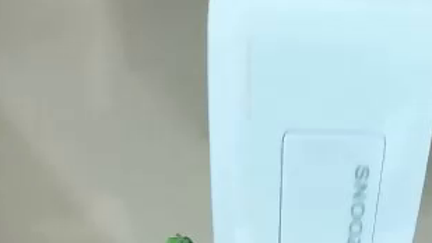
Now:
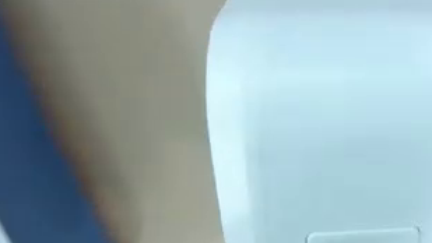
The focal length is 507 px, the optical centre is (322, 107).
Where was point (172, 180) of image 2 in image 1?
out of view
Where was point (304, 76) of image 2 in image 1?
moved
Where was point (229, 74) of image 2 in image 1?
moved
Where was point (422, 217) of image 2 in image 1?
moved
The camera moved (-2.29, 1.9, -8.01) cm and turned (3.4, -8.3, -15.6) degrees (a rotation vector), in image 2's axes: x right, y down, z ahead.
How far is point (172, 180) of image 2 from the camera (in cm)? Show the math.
Match in image 1: out of view, so can't triangulate
Estimated depth ≈ 31.3 cm
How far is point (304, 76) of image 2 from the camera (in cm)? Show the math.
Match in image 1: it moved, so can't triangulate
Estimated depth ≈ 8.2 cm
